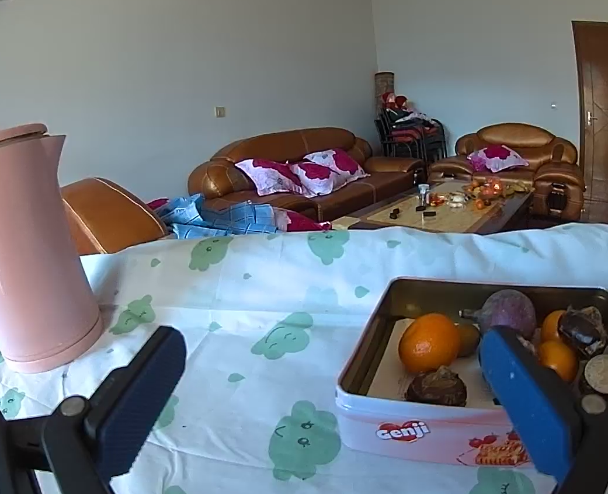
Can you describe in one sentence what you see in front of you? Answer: I see a cloth-covered table with a pink jug and an open tin of fruit on it, in a living room with brown sofas and a low table behind.
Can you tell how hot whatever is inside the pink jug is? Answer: No, I can't tell from the photo.
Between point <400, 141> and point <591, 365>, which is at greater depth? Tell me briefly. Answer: Point <400, 141>, it's more distant.
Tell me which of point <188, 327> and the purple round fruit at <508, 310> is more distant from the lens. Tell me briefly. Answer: Point <188, 327>, I'd say.
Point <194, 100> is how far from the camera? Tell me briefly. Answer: 260cm or so.
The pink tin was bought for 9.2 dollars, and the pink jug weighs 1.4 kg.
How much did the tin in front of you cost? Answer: 9.2 dollars
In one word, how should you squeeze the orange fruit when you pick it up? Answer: Gently
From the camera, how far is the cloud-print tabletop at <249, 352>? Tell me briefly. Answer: Looks like 30cm.
